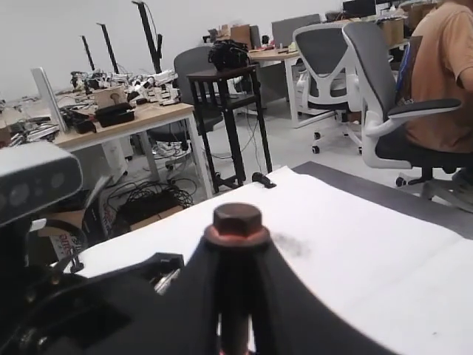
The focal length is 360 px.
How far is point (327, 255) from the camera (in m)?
0.529
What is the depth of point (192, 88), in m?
2.305
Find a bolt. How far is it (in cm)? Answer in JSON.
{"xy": [233, 218], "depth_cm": 10.8}
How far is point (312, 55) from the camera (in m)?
2.632
